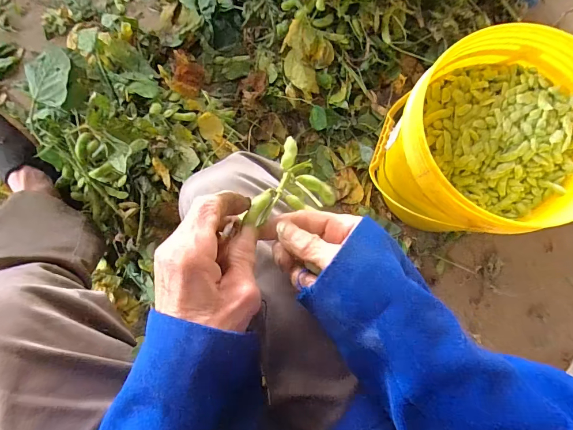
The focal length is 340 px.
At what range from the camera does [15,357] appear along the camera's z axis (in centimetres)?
26.4

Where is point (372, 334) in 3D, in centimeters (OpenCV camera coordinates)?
(5.8, 8.0, 23.3)

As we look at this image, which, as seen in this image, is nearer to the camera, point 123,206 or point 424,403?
point 424,403

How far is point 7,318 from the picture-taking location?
0.273m

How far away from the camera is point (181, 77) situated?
0.584m

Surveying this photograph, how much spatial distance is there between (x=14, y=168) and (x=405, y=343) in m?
0.646

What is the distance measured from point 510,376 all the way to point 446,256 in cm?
44.6

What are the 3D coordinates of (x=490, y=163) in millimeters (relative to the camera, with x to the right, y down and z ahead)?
(288, -72, 485)

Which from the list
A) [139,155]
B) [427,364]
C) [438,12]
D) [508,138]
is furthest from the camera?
[438,12]

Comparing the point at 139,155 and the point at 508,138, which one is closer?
the point at 508,138

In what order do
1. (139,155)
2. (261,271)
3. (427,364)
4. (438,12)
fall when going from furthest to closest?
(438,12) → (139,155) → (261,271) → (427,364)

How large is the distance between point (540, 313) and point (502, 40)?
1.611 feet

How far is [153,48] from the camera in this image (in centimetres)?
67.2

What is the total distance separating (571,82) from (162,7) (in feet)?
2.396

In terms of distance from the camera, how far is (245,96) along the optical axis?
0.659m

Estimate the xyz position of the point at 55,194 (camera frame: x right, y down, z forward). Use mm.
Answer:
(-391, -35, 582)

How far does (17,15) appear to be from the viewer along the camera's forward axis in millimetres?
714

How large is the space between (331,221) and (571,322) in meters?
0.643

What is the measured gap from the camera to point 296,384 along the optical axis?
1.046 ft

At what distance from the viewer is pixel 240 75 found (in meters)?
0.690

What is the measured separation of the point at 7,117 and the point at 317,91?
546 mm

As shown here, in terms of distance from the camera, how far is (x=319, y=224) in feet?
0.900

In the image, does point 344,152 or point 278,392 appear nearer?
point 278,392
